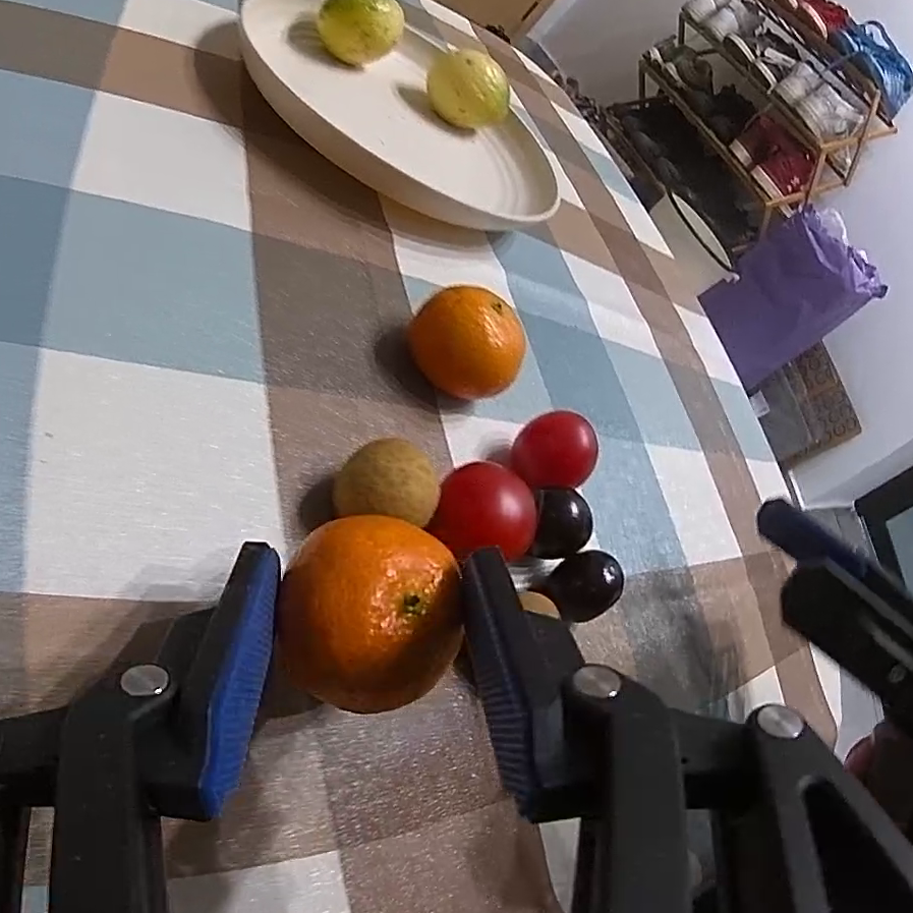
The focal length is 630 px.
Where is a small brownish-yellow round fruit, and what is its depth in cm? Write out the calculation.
Position in the image: (390, 476)
Edge pixels: (338, 472), (439, 486)
Span in pixels = sqrt((439 - 338)^2 + (486 - 472)^2) = 102 px
Actual span ≈ 2.9 cm
Distance = focal length * actual span / span in pixels = 630 * 2.9 / 102 = 17.9 cm
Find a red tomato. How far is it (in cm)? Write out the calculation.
Position in the image: (554, 449)
Edge pixels: (511, 449), (597, 449)
Span in pixels = 597 - 511 = 86 px
Actual span ≈ 3.3 cm
Distance = focal length * actual span / span in pixels = 630 * 3.3 / 86 = 24.2 cm
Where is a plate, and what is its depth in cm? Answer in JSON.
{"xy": [492, 178], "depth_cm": 37.4}
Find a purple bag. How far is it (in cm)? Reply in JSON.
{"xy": [803, 279], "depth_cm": 130.3}
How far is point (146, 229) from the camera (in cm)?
20.7
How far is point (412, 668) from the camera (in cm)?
10.7
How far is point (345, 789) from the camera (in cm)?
14.1
